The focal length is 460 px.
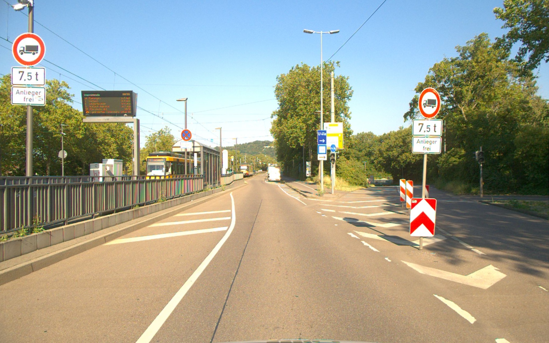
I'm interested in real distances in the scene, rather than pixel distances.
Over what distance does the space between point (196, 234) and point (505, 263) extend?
24.8 ft

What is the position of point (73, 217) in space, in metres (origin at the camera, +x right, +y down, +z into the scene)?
(-4.33, 0.98, 9.73)

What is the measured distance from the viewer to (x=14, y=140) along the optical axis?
54173mm

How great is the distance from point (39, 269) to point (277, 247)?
479 centimetres

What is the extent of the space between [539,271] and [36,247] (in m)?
8.67

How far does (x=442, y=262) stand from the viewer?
873 centimetres

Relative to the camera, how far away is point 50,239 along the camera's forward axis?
849cm

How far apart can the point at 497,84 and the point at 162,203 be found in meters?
34.5

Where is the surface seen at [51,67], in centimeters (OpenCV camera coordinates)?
(-420, -178, 853)

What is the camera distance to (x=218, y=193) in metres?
33.4

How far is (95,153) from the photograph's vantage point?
73602 mm

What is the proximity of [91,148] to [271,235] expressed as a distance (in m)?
64.2

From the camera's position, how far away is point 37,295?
6.11 metres

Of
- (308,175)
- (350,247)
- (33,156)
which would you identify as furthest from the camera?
(308,175)

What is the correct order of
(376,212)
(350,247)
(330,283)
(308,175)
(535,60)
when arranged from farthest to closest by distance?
(308,175), (535,60), (376,212), (350,247), (330,283)

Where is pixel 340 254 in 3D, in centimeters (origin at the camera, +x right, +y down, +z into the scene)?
(127, 167, 945)

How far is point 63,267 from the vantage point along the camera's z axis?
25.7ft

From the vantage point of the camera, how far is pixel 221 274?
748 cm

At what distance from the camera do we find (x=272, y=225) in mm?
14839

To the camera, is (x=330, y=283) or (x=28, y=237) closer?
(x=330, y=283)

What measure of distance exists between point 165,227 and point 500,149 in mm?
29359

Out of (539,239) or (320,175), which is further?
(320,175)

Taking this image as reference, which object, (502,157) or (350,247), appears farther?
(502,157)
